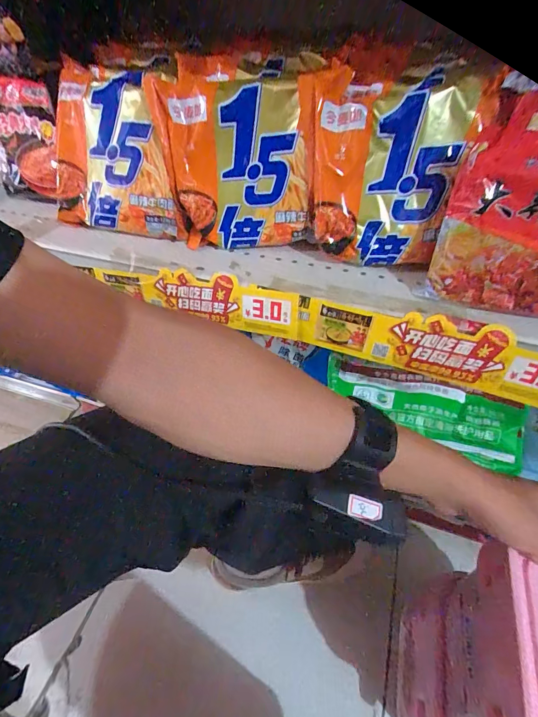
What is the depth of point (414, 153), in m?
0.319
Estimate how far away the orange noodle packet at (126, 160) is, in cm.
39.6
